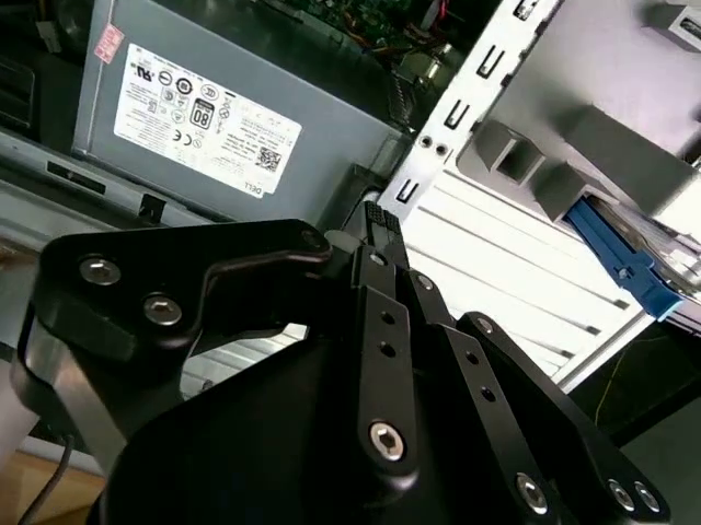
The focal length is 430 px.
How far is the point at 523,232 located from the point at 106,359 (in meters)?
0.381

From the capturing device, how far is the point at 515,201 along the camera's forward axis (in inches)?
14.70

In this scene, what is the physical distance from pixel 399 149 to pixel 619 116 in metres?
0.233

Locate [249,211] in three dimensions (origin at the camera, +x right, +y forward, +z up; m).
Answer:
(-0.049, 0.215, 0.024)

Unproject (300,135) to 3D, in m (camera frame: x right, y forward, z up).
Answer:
(-0.022, 0.194, 0.056)

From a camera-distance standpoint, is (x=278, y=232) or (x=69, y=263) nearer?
(x=69, y=263)

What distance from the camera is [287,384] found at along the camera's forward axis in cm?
7.5

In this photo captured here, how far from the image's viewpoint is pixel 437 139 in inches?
6.97

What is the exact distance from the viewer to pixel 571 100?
1.059 feet

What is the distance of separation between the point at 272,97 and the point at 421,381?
14.2 cm

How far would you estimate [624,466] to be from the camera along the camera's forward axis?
86mm

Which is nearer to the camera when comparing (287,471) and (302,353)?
(287,471)

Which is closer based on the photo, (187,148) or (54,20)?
(187,148)

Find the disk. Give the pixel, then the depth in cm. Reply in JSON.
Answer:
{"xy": [620, 257], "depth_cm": 27.0}

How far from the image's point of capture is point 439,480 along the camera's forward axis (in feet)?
0.229

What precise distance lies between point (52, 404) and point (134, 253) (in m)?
0.032

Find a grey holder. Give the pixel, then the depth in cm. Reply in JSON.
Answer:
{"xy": [613, 154], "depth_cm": 27.4}

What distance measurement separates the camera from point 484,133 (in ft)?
1.105

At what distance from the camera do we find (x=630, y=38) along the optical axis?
0.977 ft
